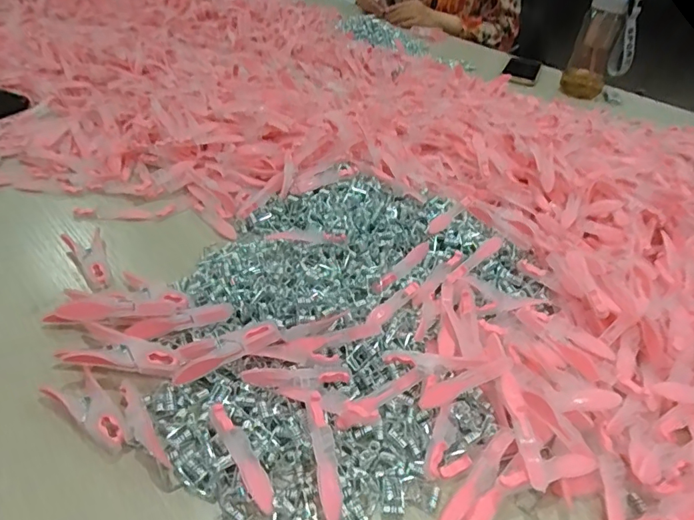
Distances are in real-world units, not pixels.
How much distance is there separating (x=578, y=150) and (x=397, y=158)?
0.229 meters

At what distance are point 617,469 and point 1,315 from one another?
1.569 feet

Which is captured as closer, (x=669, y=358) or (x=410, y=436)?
(x=410, y=436)

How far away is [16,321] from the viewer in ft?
1.275

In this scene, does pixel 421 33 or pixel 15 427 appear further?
pixel 421 33

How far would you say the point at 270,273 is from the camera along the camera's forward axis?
41.3 centimetres

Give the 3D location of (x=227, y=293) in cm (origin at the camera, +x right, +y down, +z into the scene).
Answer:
(-10.1, 2.7, 40.0)

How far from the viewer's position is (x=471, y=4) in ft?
4.232

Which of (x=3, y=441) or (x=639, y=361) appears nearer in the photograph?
(x=3, y=441)

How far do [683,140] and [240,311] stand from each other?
0.775m

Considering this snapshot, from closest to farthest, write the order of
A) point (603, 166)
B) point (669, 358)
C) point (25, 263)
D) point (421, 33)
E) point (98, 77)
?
point (669, 358) → point (25, 263) → point (603, 166) → point (98, 77) → point (421, 33)

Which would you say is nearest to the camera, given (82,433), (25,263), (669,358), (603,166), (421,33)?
(82,433)

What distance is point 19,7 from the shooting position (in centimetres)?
80.3

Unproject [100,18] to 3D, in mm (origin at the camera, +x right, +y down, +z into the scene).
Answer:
(-419, -411, 795)

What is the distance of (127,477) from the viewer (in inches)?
11.98

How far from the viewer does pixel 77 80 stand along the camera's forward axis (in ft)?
2.095

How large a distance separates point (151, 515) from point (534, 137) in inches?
21.79

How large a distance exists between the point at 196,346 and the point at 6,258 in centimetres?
22.7

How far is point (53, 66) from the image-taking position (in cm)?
64.3

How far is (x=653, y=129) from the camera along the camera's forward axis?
0.791 meters

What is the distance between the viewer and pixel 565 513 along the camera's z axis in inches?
12.13

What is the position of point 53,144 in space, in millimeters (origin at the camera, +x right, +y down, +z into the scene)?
(-332, -131, 535)

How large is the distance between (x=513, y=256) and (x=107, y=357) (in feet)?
1.187
